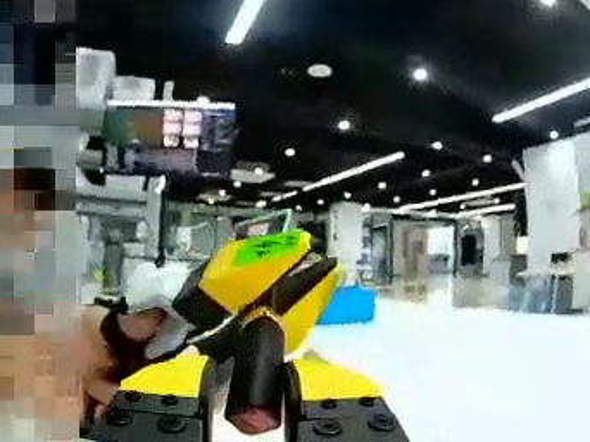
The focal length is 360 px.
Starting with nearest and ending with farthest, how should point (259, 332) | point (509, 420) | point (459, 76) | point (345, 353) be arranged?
1. point (259, 332)
2. point (509, 420)
3. point (345, 353)
4. point (459, 76)

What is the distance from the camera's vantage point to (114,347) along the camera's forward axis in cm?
19.8

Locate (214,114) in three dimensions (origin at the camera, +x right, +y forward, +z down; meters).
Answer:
(-0.391, 1.704, -0.520)

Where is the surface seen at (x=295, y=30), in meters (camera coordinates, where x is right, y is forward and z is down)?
(0.038, 2.903, -1.674)

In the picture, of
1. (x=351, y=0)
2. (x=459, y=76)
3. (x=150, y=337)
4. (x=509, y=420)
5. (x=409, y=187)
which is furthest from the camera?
(x=409, y=187)

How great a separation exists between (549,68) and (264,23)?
2.935 m

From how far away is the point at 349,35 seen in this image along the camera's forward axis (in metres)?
2.916

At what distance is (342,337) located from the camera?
78.6 centimetres

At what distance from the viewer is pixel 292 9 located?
264.3 centimetres

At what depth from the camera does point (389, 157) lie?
5.215m

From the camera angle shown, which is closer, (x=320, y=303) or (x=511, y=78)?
(x=320, y=303)

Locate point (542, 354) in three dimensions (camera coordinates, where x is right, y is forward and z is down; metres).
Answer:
(0.443, 0.508, 0.245)

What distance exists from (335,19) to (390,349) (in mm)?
2834

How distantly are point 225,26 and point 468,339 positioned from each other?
3.079 m

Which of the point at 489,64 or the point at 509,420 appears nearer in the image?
the point at 509,420

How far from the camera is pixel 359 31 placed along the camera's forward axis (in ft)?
9.404

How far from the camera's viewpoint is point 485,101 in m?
3.678

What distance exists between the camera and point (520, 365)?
1.566 ft

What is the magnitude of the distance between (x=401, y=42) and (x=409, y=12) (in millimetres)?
392

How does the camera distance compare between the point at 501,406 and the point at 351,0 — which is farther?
the point at 351,0

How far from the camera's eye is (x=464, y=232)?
5302 millimetres

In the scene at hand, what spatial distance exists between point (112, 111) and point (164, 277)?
168.8cm

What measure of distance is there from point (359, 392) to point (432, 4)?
10.245 ft
